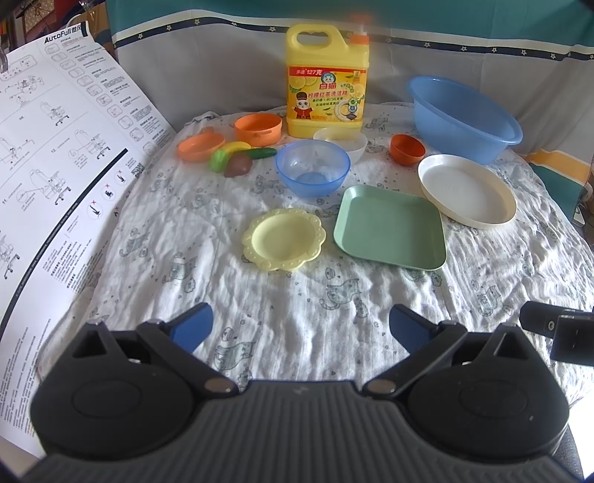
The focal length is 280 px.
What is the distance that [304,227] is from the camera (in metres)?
0.336

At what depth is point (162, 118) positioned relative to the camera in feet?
2.067

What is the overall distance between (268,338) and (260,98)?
0.563 m

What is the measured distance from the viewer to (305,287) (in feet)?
0.948

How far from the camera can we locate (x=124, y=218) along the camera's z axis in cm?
37.1

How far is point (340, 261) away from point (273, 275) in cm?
7.8

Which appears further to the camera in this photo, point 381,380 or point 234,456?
point 381,380

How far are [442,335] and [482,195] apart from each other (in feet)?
1.407

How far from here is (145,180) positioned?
17.78 inches

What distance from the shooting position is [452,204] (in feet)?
1.261

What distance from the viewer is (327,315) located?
10.46 inches

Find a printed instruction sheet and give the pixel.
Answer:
(59, 167)

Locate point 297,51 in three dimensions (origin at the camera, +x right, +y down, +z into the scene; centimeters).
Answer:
(-0.2, -32.0, 39.5)

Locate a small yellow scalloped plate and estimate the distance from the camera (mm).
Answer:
(283, 238), 332 mm

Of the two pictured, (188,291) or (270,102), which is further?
(270,102)

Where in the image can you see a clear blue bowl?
(313,167)

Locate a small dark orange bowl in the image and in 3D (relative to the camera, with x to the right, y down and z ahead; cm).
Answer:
(407, 149), at (19.8, -16.2, 45.8)

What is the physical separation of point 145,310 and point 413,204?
380 millimetres

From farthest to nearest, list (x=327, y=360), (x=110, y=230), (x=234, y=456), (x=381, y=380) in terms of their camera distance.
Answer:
(x=110, y=230), (x=327, y=360), (x=381, y=380), (x=234, y=456)

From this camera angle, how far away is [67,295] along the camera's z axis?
288 millimetres

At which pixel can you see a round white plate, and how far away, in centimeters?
[466, 190], 40.9 centimeters

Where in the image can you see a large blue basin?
(464, 119)

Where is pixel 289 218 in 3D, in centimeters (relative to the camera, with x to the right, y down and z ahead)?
(-1.3, -2.5, 35.1)
